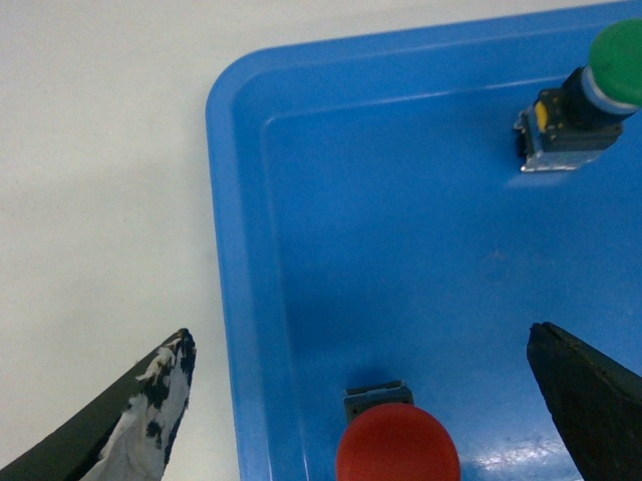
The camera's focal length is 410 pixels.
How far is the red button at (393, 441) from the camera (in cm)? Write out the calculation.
Actual span ≈ 3.5 cm
Edge pixels: (341, 441), (452, 441)
Span in the image = 452 - 341 = 111 px
Depth = focal length × actual span / span in the image = 410 × 3.5 / 111 = 12.9 cm
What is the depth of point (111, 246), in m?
0.224
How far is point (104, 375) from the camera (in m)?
0.209
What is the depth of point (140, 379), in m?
0.079
